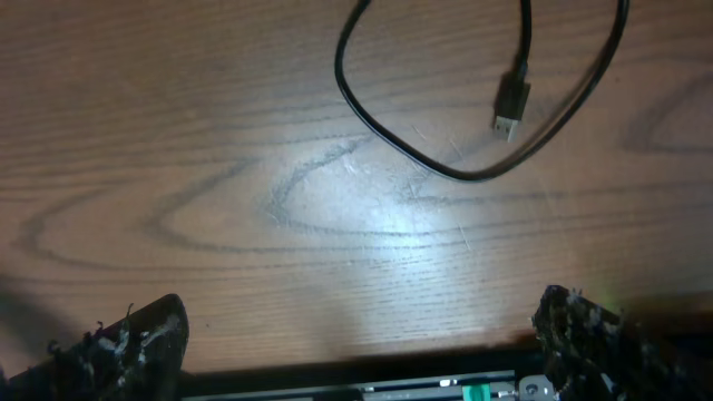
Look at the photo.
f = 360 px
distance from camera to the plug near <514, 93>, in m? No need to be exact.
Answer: Approximately 0.21 m
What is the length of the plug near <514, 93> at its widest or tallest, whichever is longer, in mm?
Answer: Approximately 36 mm
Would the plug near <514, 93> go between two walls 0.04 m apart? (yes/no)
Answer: Yes
